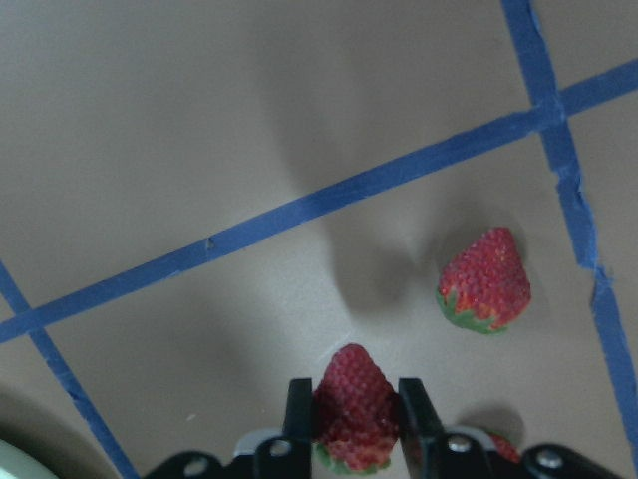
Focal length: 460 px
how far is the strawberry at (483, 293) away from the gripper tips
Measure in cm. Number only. 5.9
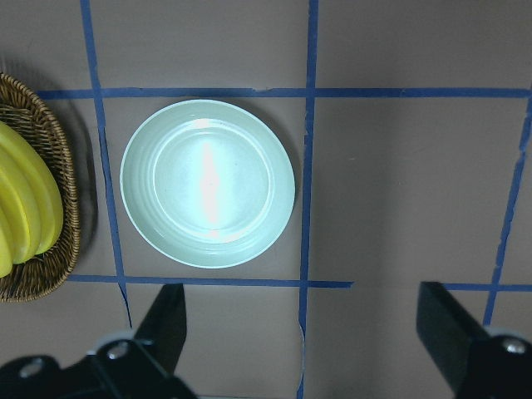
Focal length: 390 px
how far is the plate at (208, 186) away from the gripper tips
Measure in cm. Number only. 31.2
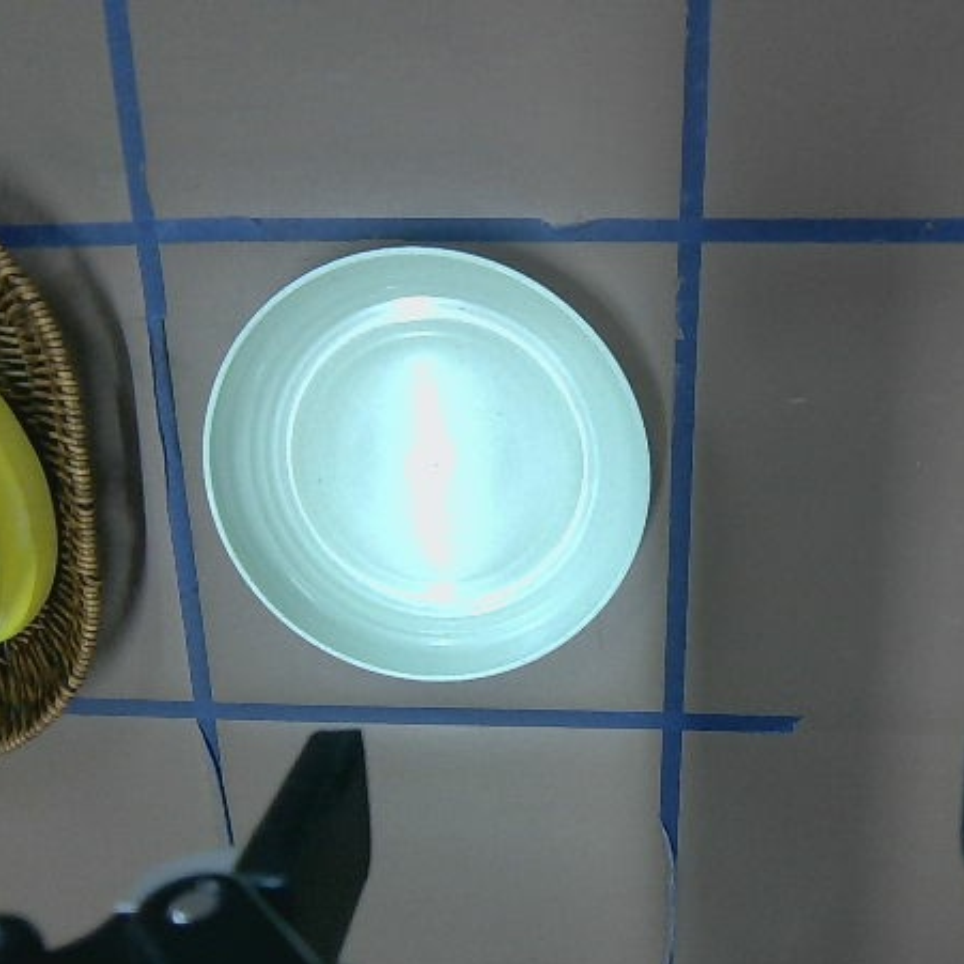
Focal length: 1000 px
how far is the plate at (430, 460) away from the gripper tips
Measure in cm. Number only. 31.4
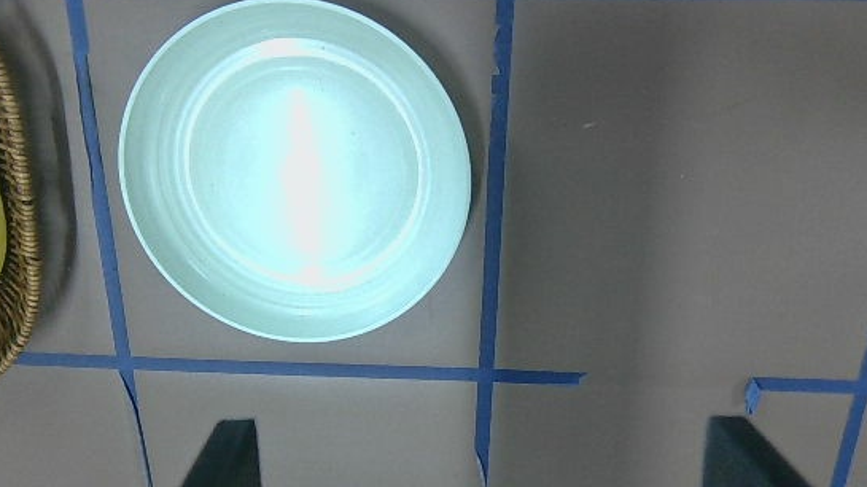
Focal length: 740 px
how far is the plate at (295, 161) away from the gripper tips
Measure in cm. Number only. 29.8
